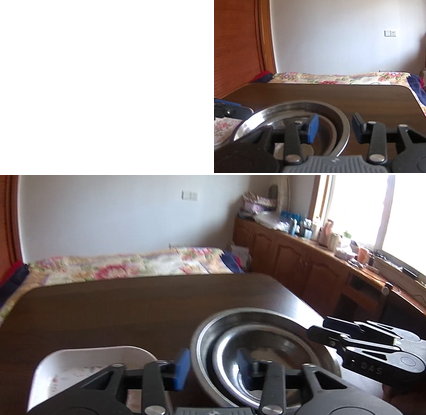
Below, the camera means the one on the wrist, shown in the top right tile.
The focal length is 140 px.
Input: The wooden wardrobe located at column 229, row 33 or the floral quilt located at column 344, row 77: which one is nearer the camera?
Output: wooden wardrobe
Input: Is the table located at column 335, row 95 less than 1 m from the camera? Return a boolean.
Output: True
Input: What's the depth of the spot at column 279, row 47 in this frame (m)?
Output: 2.44
Input: between the spot at column 273, row 58 and the spot at column 221, row 71 which is further from camera
Output: spot at column 273, row 58
Input: Between the table located at column 335, row 95 and the wooden wardrobe located at column 229, row 33, what's the distance (m)?
Output: 1.12
Input: Quick one: depth of the spot at column 340, row 60 (m)?
Output: 2.19
Input: How much distance separates the camera from the spot at column 287, row 49 (m)?
Output: 2.40
Input: how far is the floral quilt located at column 344, row 77 from the spot at column 279, row 47 in real life
I need it in m.
Output: 1.55
